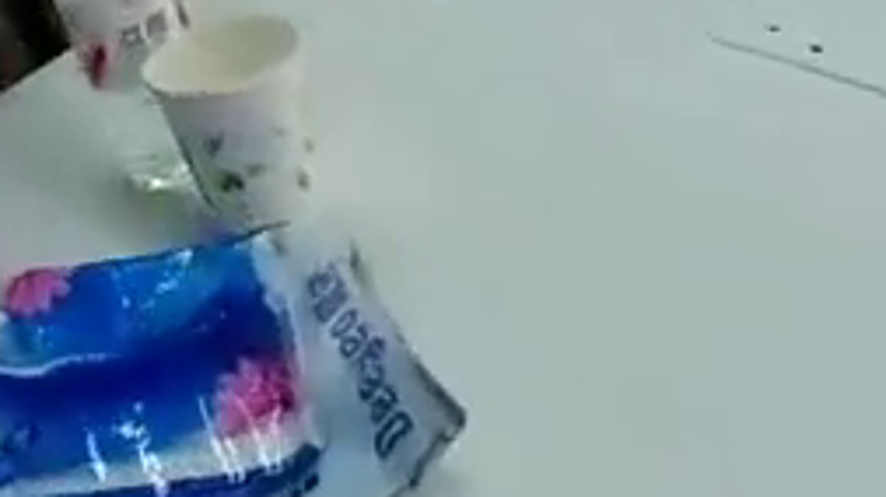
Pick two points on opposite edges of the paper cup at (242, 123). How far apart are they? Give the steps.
Physical size ≈ 5.3 cm
Opposite edges: (172, 132), (304, 116)
Size in pixels = sqrt((304 - 172)^2 + (132 - 116)^2) = 133 px
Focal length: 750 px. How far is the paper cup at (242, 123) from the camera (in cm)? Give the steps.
Distance = focal length * physical size / size in pixels = 750 * 5.3 / 133 = 29.9 cm
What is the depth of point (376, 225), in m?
0.321
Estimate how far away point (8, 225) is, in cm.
36.7
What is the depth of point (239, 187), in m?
0.298
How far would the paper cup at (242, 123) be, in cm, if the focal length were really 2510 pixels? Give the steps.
Distance = focal length * physical size / size in pixels = 2510 * 5.3 / 133 = 100.0 cm
